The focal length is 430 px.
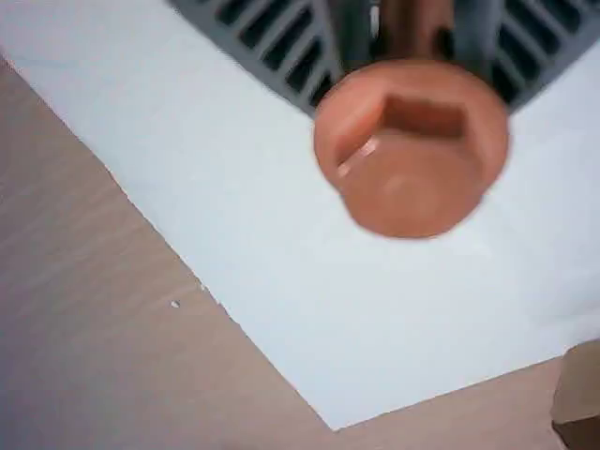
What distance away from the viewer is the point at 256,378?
26.8cm

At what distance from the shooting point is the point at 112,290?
257mm

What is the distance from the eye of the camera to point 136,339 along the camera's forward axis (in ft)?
0.837

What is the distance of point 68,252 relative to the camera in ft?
0.831

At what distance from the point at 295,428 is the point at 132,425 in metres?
0.095

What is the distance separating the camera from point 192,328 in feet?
0.869

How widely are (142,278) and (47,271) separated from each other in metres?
0.054

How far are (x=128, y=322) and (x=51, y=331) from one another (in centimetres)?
4.1

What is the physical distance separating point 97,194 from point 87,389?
108 millimetres

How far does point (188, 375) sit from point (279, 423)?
0.206 ft

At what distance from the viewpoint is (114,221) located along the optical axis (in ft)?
0.815

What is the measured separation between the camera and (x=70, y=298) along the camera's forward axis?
0.824 feet

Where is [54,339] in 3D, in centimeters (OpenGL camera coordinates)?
(-13.2, -6.8, -24.1)

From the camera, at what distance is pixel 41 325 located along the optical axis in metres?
0.242

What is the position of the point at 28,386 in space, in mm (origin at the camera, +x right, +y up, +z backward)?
(-139, -89, -227)

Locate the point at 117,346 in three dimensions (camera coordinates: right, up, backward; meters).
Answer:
(-0.101, -0.074, -0.251)

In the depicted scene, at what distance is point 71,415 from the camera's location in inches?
8.96
